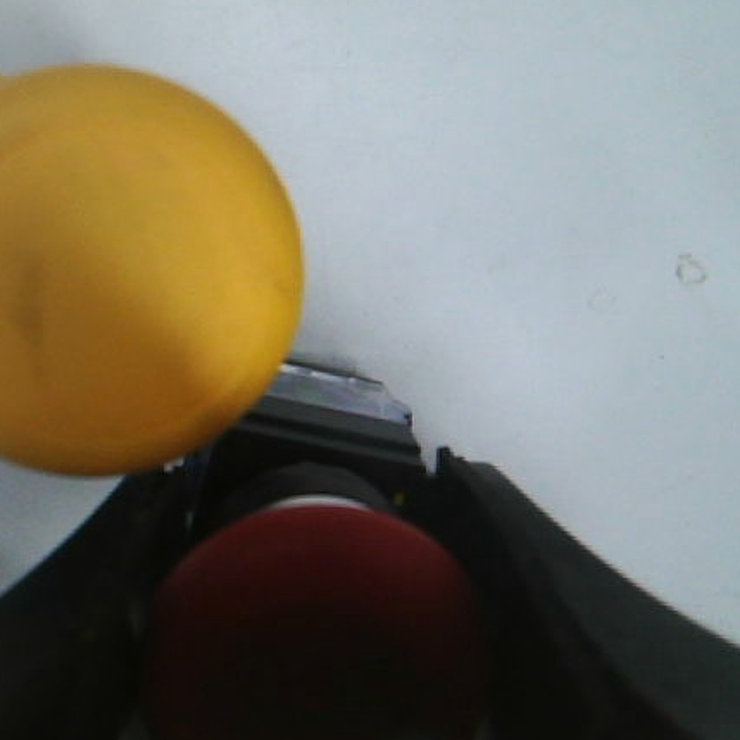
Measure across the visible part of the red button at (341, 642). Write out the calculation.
True size ≈ 3.7 cm
Opposite edges: (149, 642), (485, 642)
Apparent size = 485 − 149 = 336 px
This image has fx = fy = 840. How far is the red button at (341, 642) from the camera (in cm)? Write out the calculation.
Distance from the camera = focal length × true size ÷ apparent size = 840 × 3.7 ÷ 336 = 9.2 cm
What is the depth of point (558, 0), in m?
0.167
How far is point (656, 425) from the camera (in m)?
0.198
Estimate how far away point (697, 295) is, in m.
0.194
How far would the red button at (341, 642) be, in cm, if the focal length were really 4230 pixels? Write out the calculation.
Distance from the camera = focal length × true size ÷ apparent size = 4230 × 3.7 ÷ 336 = 46.6 cm
